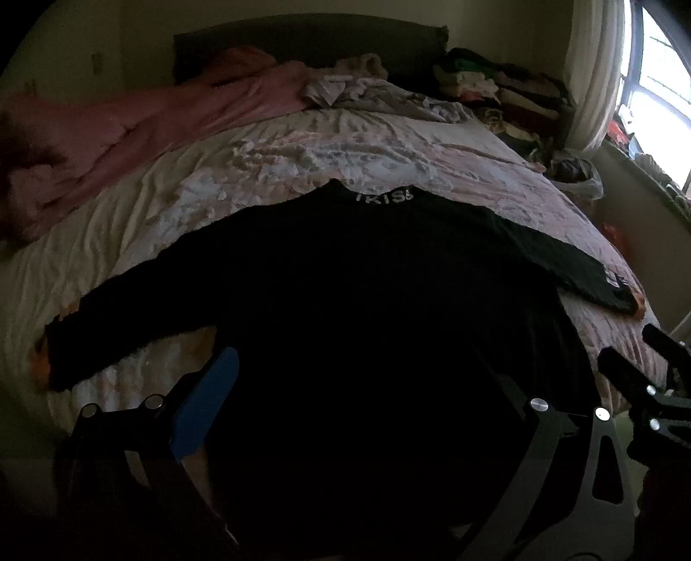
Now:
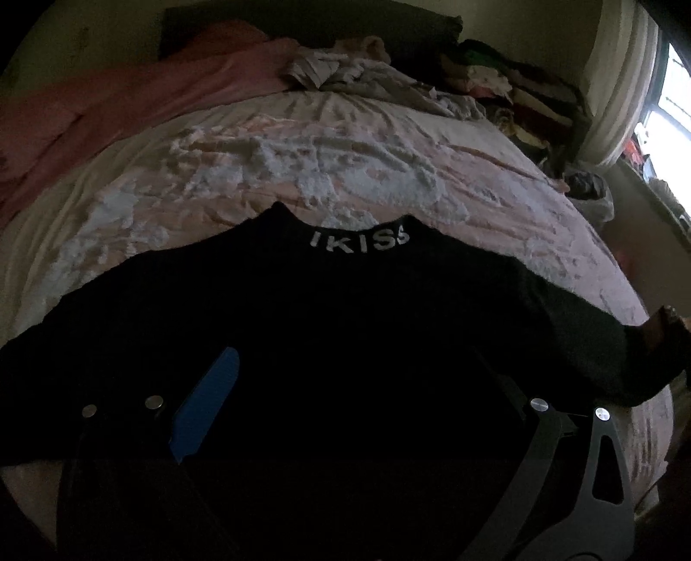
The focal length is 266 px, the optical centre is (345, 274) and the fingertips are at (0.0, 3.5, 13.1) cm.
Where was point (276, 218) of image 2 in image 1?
[334, 187]
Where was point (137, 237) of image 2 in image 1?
[238, 201]
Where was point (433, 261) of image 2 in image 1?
[429, 207]
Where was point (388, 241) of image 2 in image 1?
[400, 197]
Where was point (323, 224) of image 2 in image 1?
[360, 192]
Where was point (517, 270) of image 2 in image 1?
[486, 214]
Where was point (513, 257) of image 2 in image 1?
[483, 206]
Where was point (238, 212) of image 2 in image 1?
[306, 187]
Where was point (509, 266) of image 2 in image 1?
[480, 211]
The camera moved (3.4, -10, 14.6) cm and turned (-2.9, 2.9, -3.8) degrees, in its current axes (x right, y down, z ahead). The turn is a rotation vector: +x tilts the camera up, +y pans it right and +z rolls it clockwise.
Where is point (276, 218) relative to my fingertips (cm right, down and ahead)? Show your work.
Same point in image 1: (334, 187)
Lens distortion: small
Without the rotation = (334, 187) rotated by (2.9, -2.9, 3.8) degrees = (327, 171)
Shift in x = 327 − 276 = 51 px
Pixels from centre = 327 − 345 = -18 px
Depth = (focal length × move right − pixels from centre × move ahead) ÷ shift = (266 × 3.4 − (-18) × 14.6) ÷ 51 = (904.4 − (-262.8)) ÷ 51 = 1167.2 ÷ 51 = 22.9 cm
Right of the camera ≈ -6.2 cm
Down from the camera ≈ -5.1 cm
From the fingertips = (right, down, depth) − fingertips = (-6.2, -5.1, 22.9) − (0.0, 3.5, 13.1) = (-6.2, -8.6, 9.8) cm
Would the fingertips close on that exact spot? no
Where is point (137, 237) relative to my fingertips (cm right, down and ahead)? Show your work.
Same point in image 1: (238, 201)
Lens distortion: too large to triangulate
Depth by eye ≈ 19.9 cm
Right of the camera ≈ -20.2 cm
Down from the camera ≈ -3.7 cm
From the fingertips = (right, down, depth) − fingertips = (-20.2, -3.7, 19.9) − (0.0, 3.5, 13.1) = (-20.2, -7.2, 6.8) cm
Would the fingertips close on that exact spot? no
